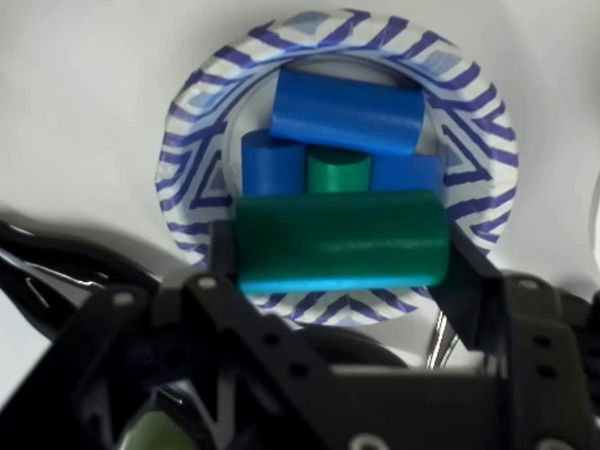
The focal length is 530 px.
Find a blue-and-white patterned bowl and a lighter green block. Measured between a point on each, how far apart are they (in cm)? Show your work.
Blue-and-white patterned bowl: pixel (477, 121), depth ≈ 20.6 cm
Lighter green block: pixel (338, 171), depth ≈ 22.4 cm
Gap in the image plane ≈ 5.4 cm
Depth gap = 22.4 - 20.6 = 1.8 cm
Straight-line distance = √(gap in the image plane² + depth gap²) = √(5.4² + 1.8²) = 5.7 cm
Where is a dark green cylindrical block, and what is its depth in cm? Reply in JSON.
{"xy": [338, 229], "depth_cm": 15.8}
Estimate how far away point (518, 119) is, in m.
0.24
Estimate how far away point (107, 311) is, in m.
0.11
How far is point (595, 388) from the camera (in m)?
0.12
